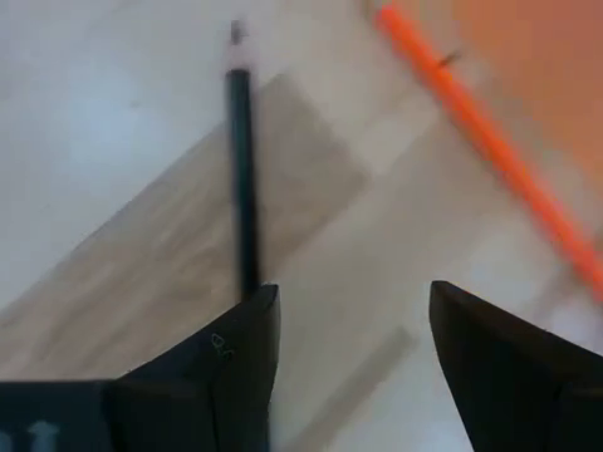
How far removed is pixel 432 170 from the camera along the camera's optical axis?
0.141 metres

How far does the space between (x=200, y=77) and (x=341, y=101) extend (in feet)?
0.147

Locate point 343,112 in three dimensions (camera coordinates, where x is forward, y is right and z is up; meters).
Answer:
(0.134, 0.014, 0.037)

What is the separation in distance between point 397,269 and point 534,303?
59 millimetres

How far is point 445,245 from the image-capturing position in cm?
14.2

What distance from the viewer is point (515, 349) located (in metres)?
0.066

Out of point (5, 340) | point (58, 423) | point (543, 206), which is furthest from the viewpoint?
point (543, 206)

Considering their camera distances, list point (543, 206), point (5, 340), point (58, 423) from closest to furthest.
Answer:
point (58, 423)
point (5, 340)
point (543, 206)

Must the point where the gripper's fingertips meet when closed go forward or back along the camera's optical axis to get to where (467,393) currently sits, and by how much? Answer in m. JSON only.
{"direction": "back", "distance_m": 0.026}

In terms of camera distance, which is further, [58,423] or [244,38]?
[244,38]

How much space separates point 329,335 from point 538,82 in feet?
0.397

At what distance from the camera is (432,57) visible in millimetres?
138

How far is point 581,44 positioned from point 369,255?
4.62 inches

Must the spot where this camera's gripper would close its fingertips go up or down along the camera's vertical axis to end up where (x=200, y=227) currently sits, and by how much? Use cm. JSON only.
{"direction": "up", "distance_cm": 1.9}

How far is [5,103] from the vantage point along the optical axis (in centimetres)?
11.4

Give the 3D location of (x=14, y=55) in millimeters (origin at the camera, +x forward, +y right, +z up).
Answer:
(115, -79, 47)

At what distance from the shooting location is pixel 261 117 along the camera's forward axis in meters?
0.129

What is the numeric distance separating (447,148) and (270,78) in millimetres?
66

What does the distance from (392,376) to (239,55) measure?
117 mm

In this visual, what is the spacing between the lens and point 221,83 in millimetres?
126

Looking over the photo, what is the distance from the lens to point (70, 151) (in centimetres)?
11.8

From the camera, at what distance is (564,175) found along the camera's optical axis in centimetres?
15.2

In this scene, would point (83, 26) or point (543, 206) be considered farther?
point (543, 206)

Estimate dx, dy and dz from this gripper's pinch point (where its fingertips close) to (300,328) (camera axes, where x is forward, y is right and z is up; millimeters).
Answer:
(24, -14, -13)

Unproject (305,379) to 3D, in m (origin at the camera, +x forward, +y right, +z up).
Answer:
(0.133, 0.002, -0.051)

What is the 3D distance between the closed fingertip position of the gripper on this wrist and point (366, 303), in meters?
0.030
